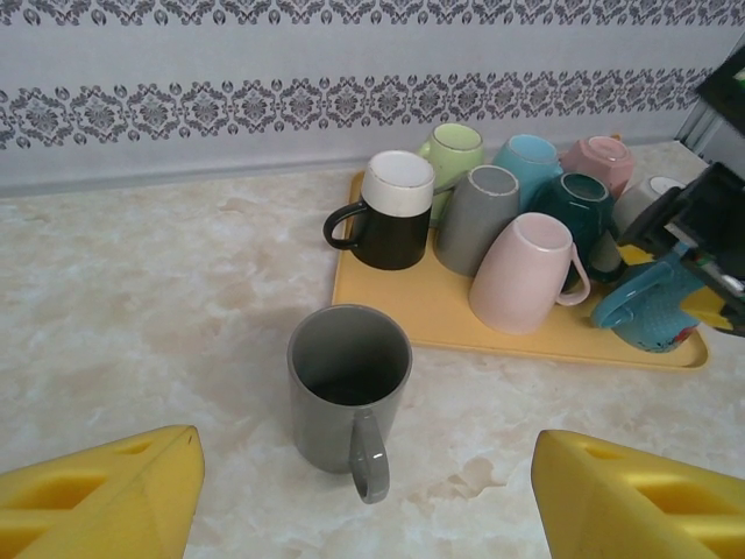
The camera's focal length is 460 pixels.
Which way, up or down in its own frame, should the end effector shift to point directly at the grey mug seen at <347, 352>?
down

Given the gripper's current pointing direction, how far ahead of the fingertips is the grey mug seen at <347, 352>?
about 21.5 centimetres

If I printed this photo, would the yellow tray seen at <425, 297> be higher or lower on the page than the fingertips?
higher

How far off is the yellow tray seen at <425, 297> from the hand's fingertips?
about 39.1 centimetres

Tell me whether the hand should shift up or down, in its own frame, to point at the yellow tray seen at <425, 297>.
down

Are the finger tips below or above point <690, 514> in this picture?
above

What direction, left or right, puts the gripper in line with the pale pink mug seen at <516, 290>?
right

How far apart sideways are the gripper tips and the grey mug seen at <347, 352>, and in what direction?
left 1.5 centimetres

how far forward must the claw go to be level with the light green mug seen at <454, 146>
about 43.7 centimetres

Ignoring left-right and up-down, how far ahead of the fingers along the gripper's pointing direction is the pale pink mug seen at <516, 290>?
about 30.6 centimetres

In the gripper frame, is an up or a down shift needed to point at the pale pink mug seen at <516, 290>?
down

